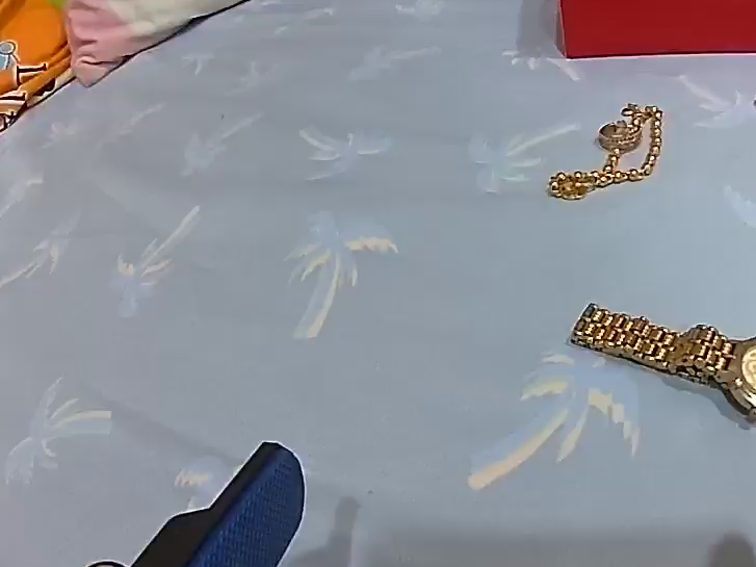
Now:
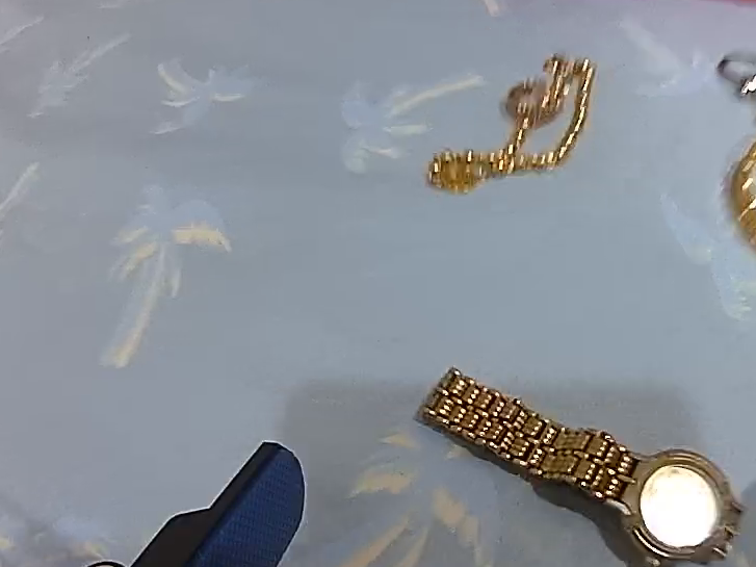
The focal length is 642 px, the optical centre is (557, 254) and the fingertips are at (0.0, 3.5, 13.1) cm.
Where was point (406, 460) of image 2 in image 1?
[563, 371]
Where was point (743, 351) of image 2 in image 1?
out of view
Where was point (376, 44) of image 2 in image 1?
[486, 108]
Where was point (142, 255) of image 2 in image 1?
[319, 261]
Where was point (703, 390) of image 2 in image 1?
out of view
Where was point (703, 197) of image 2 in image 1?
out of view
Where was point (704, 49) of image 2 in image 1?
[743, 91]
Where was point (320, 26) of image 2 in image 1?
[436, 98]
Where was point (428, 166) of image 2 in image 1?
[548, 184]
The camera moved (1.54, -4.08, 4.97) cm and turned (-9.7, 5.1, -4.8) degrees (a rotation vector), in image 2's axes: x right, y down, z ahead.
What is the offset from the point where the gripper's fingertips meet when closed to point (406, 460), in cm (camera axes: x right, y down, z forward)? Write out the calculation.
Same point in image 1: (563, 371)
Lens distortion: small
Corrected for the turn = (563, 371) rotated by (9.7, -5.1, 4.8) degrees = (501, 259)
Disparity in y = 259 - 460 = -201 px
Pixels from centre = 259 - 254 = 5 px
Depth = (focal length * move down - pixels from centre * move ahead) / disparity = (642 * (-4.08) - 5 * 4.97) / (-201) = (-2619.36 - 24.85) / (-201) = -2644.21 / (-201) = 13.2 cm
Right of the camera ≈ -3.3 cm
Down from the camera ≈ 4.4 cm
From the fingertips = (right, down, depth) - fingertips = (-3.3, 4.4, 13.2) - (0.0, 3.5, 13.1) = (-3.3, 0.9, 0.1) cm
Is that point where the fingertips would close? maybe
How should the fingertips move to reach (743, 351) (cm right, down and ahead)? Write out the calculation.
Same point in image 1: out of view, so can't triangulate
Estimated depth ≈ 14.4 cm
Right of the camera ≈ 4.3 cm
Down from the camera ≈ 2.3 cm
From the fingertips = (right, down, depth) - fingertips = (4.3, 2.3, 14.4) - (0.0, 3.5, 13.1) = (4.3, -1.2, 1.3) cm
Is that point where the fingertips would close? no
